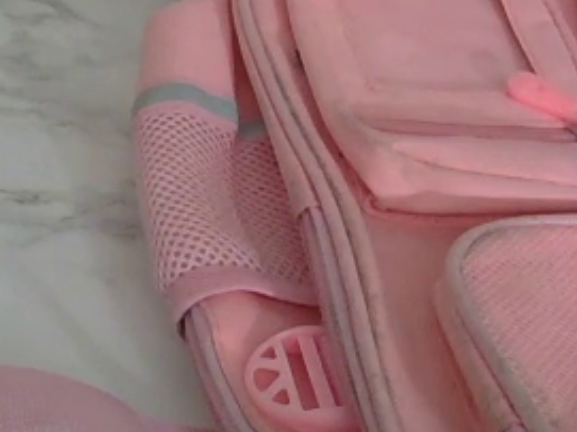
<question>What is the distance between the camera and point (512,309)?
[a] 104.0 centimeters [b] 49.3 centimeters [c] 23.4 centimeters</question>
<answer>[c]</answer>
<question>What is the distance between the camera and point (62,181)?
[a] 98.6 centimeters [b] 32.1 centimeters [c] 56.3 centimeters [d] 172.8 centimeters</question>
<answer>[b]</answer>
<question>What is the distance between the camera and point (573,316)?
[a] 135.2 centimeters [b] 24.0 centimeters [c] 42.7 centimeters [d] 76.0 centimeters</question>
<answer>[b]</answer>
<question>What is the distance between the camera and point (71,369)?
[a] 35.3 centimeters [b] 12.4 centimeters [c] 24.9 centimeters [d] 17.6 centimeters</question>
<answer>[c]</answer>
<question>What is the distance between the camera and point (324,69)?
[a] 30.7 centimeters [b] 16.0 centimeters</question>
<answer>[a]</answer>
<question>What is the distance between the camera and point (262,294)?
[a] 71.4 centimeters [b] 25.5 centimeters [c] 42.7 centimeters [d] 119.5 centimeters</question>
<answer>[b]</answer>
